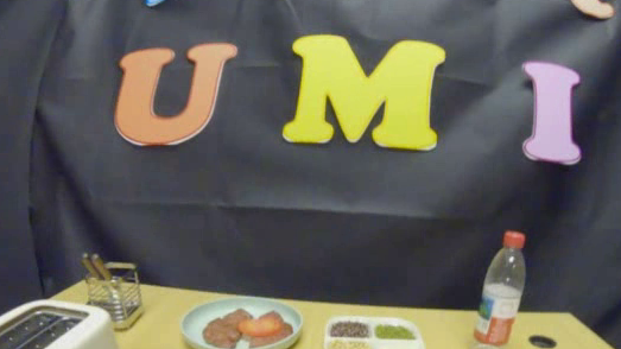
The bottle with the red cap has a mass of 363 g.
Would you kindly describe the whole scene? A light wooden table stands in front of a dark cloth backdrop decorated with large colourful letters. On the table are a white toaster, a wire holder with utensils, a pale plate of food, a white divided dish and a plastic bottle with a red cap.
What's the depth to the small white divided dish at pixel <413, 347>? 52.2 cm
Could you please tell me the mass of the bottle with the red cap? The bottle with the red cap has a mass of 363 g.
depth from camera for the surface at <194, 229> 90.8 cm
Now find how far the surface at <447, 84> is from the light green plate at pixel <197, 328>. 81.2 cm
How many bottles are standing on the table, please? Just one bottle.
I'd like to know which is nearer the camera: the surface at <240, 58> or the light green plate at pixel <197, 328>. the light green plate at pixel <197, 328>
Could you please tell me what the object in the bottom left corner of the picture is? It is a white toaster, only partly in view.
